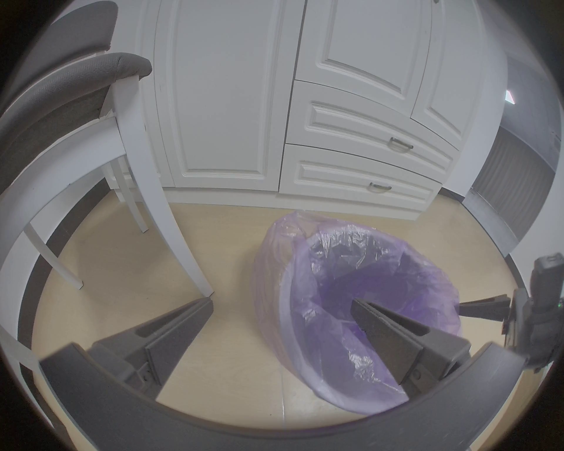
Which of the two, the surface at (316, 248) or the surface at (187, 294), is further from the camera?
the surface at (187, 294)
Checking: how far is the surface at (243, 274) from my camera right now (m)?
0.396 meters
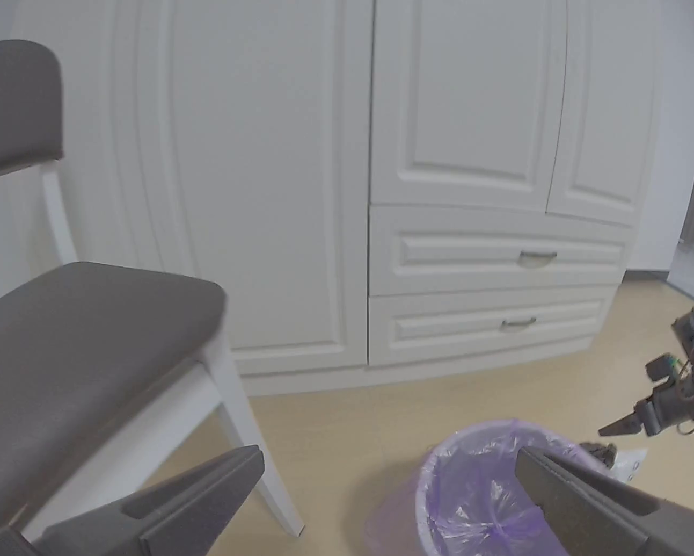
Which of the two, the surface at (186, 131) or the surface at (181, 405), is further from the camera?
the surface at (186, 131)
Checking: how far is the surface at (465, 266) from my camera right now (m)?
0.557 meters
